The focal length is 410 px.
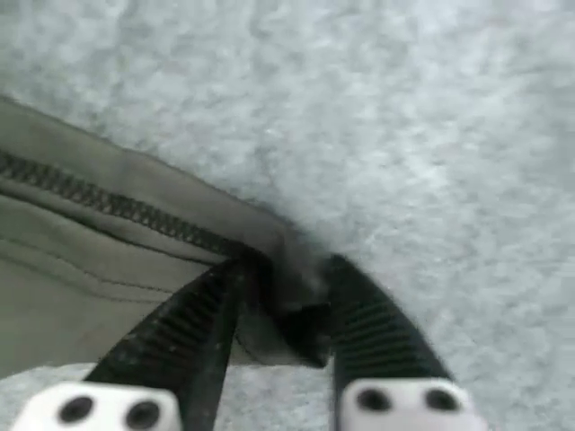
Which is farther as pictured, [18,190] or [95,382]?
[18,190]

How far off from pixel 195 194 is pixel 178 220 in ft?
0.036

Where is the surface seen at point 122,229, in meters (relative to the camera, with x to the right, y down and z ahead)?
(-0.052, 0.006, 0.132)

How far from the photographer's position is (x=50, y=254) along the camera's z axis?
0.137 m

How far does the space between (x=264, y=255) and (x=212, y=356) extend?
0.152 ft

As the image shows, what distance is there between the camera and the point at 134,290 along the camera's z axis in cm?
14.6

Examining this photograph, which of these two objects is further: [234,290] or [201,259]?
[201,259]

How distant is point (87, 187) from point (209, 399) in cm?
7.3

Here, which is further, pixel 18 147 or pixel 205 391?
pixel 18 147

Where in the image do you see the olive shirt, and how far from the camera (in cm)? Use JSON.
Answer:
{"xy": [90, 269], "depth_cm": 14.1}

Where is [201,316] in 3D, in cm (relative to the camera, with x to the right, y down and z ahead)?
(-2.1, 2.7, 10.4)

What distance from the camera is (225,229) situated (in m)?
0.132

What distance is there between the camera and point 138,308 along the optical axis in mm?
150

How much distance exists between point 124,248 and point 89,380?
0.061 m

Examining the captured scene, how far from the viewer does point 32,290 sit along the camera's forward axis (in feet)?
0.465

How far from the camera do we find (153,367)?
0.280 feet

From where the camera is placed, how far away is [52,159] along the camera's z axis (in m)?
0.122

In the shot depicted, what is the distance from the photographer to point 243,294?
12.5 cm
